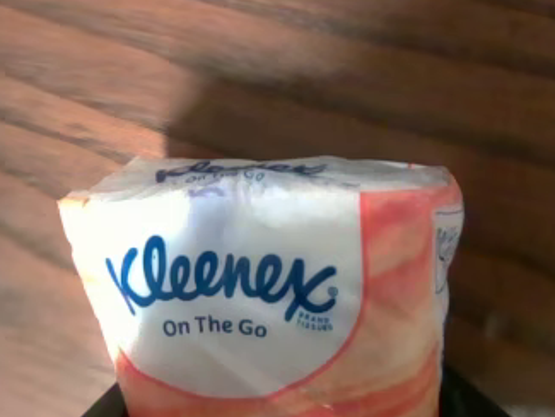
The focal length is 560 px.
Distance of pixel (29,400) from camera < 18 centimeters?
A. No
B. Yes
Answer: B
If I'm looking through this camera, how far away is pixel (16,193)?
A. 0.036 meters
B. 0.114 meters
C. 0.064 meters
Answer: B
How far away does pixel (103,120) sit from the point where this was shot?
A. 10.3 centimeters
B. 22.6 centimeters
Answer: A
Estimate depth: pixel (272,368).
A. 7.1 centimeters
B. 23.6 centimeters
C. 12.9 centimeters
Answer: A
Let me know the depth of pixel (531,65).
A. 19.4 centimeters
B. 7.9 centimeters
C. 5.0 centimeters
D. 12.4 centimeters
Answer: B
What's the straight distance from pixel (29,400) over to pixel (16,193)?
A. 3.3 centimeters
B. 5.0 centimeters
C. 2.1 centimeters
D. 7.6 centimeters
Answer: B
